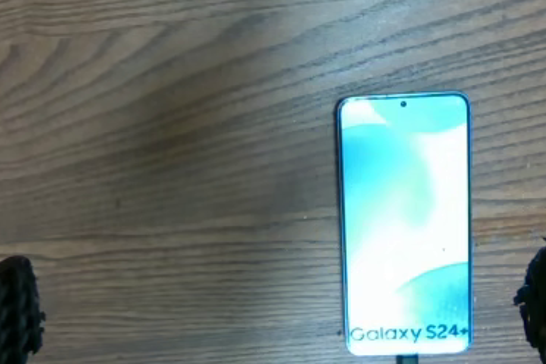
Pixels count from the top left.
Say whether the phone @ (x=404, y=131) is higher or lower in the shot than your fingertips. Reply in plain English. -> In the shot, the phone @ (x=404, y=131) appears higher than the fingertips.
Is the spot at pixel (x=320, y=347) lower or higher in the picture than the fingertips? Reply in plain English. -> The spot at pixel (x=320, y=347) is lower in the picture.
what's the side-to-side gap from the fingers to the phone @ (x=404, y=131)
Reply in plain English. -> Lining my fingers up with the phone takes a sideways move of 7.7 centimetres right.
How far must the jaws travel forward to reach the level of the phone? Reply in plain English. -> Moving straight along its axis, the tool tip reaches the level of the phone after 17.0 centimetres.
